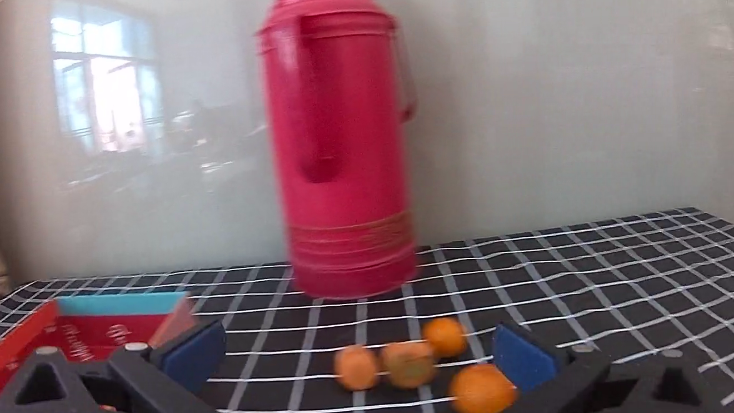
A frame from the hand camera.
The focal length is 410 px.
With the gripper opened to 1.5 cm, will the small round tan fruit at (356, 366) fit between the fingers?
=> nope
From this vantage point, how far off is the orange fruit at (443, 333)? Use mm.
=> around 297 mm
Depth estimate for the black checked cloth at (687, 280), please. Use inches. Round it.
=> around 13 in
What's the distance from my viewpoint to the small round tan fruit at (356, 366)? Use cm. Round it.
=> around 28 cm
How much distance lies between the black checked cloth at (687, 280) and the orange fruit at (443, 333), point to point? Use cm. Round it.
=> around 29 cm
